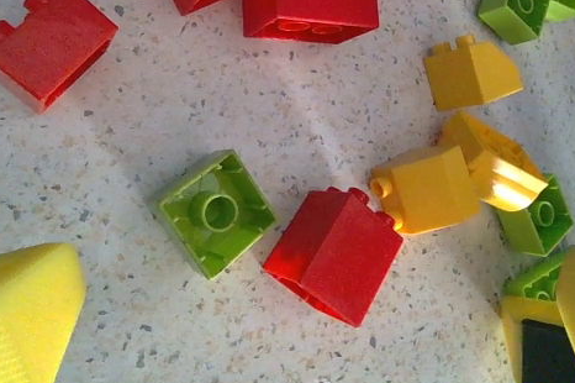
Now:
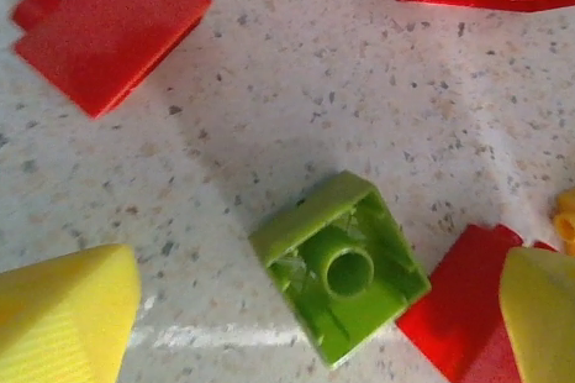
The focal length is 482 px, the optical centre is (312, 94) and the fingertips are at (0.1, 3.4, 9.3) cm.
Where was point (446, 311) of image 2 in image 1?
[293, 246]
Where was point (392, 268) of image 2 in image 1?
[251, 211]
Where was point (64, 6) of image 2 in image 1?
[17, 32]
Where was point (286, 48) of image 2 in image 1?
[168, 69]
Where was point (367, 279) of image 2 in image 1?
[233, 217]
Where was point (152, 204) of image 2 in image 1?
[72, 182]
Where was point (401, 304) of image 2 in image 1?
[259, 233]
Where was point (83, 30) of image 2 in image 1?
[30, 46]
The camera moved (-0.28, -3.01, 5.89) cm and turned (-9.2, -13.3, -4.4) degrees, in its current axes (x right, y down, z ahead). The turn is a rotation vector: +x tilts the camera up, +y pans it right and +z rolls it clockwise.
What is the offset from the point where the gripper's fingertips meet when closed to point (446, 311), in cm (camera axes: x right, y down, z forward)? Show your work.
In image 1: (293, 246)
Lens distortion: small
Corrected for the turn = (293, 246) rotated by (9.2, 13.3, 4.4) degrees = (396, 168)
Disparity in y = 168 - 311 = -143 px
Pixels from centre = 168 - 94 = 74 px
Depth = (focal length · move down - pixels from centre · move ahead) / disparity = (482 · (-3.01) - 74 · 5.89) / (-143) = (-1450.82 - 435.86) / (-143) = -1886.68 / (-143) = 13.2 cm
Right of the camera = (x - centre x) · depth / focal length = (446 - 312) · 13.2 / 482 = 3.7 cm
Down from the camera = (y - centre y) · depth / focal length = (311 - 94) · 13.2 / 482 = 5.9 cm
Offset = (right, down, depth) - fingertips = (3.7, 5.9, 13.2) - (0.1, 3.4, 9.3) = (3.6, 2.5, 3.9) cm
Between the fingers? no
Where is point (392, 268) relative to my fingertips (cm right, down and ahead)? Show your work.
In image 1: (251, 211)
Lens distortion: small
Corrected for the turn = (251, 211) rotated by (9.2, 13.3, 4.4) degrees = (358, 130)
Disparity in y = 130 - 268 = -138 px
Pixels from centre = 130 - 94 = 36 px
Depth = (focal length · move down - pixels from centre · move ahead) / disparity = (482 · (-3.01) - 36 · 5.89) / (-138) = (-1450.82 - 212.04) / (-138) = -1662.86 / (-138) = 12.0 cm
Right of the camera = (x - centre x) · depth / focal length = (392 - 312) · 12.0 / 482 = 2.0 cm
Down from the camera = (y - centre y) · depth / focal length = (268 - 94) · 12.0 / 482 = 4.3 cm
Offset = (right, down, depth) - fingertips = (2.0, 4.3, 12.0) - (0.1, 3.4, 9.3) = (1.9, 0.9, 2.7) cm
Between the fingers? no
